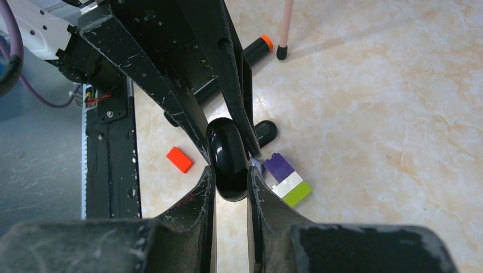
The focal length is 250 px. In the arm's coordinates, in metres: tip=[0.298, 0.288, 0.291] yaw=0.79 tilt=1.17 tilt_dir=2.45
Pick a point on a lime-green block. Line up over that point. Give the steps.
Lime-green block: pixel (302, 190)
Going straight down, the gripper lands at: (235, 172)
Error right in the image ≈ 0.047 m
Error up in the image ≈ 0.010 m (as if seen from straight overhead; perspective puts the point's pixel below the landing spot)
Image right, in the arm's axes = (cos(yaw), sin(yaw)) = (cos(0.79), sin(0.79)) = (0.704, 0.710)
Image up, in the arm's axes = (-sin(yaw), cos(yaw)) = (-0.710, 0.704)
Move = error right × image right + error up × image up = 0.047 × (0.704, 0.710) + 0.010 × (-0.710, 0.704) = (0.026, 0.040) m
Goal = tip + move = (0.298, 0.288) + (0.026, 0.040) = (0.324, 0.328) m
Length of the move = √(0.026² + 0.040²) = 0.048 m
Lined up already (within 0.02 m)? 0.048 ≥ 0.02, so no
